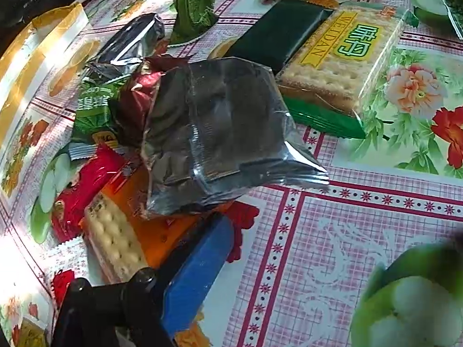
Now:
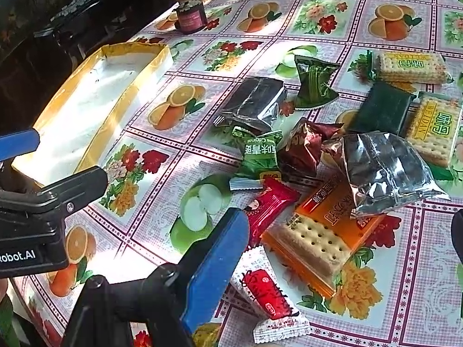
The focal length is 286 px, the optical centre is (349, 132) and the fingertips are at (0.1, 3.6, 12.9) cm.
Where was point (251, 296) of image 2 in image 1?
[56, 308]
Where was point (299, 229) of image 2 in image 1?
[102, 219]
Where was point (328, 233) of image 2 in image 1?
[129, 230]
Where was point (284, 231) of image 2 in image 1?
[88, 219]
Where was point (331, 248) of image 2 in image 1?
[126, 256]
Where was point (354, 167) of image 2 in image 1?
[155, 124]
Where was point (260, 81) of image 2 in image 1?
[136, 20]
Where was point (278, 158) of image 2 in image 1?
[110, 113]
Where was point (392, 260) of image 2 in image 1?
[234, 286]
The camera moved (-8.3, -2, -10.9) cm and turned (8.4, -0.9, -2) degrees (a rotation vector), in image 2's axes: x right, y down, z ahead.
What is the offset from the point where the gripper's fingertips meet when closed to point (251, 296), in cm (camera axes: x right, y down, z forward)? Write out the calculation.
In image 1: (56, 308)
Lens distortion: too large to triangulate
Estimated depth ≈ 15.8 cm
Right of the camera ≈ -6.4 cm
Down from the camera ≈ 10.8 cm
Offset = (right, down, depth) − fingertips = (-6.4, 10.8, 15.8) − (0.1, 3.6, 12.9) = (-6.5, 7.2, 2.9) cm
Is that point where the fingertips would close? no
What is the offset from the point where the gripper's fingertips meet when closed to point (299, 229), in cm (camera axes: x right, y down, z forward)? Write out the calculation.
In image 1: (102, 219)
Lens distortion: too large to triangulate
Estimated depth ≈ 19.7 cm
Right of the camera ≈ -3.6 cm
Down from the camera ≈ 7.1 cm
Offset = (right, down, depth) − fingertips = (-3.6, 7.1, 19.7) − (0.1, 3.6, 12.9) = (-3.7, 3.5, 6.8) cm
Is that point where the fingertips would close? no
